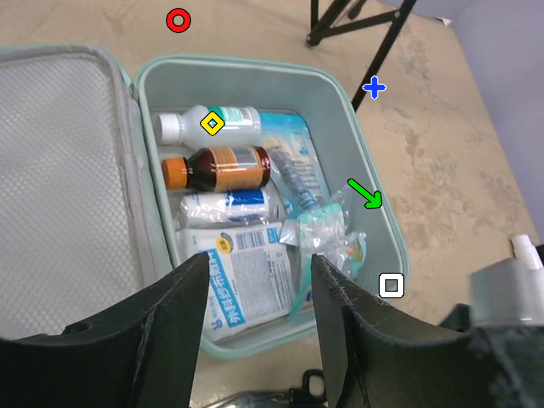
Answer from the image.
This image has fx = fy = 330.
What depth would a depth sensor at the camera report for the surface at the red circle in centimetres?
approx. 40.0 centimeters

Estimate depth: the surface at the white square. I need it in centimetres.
approx. 32.5 centimeters

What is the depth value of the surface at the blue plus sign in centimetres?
approx. 54.2 centimeters

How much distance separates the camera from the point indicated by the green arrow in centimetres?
approx. 34.5 centimeters

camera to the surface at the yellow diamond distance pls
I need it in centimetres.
approx. 31.8 centimeters

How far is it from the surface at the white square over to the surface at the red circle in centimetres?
approx. 39.0 centimeters

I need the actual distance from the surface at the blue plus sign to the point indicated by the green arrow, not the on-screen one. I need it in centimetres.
approx. 28.1 centimeters

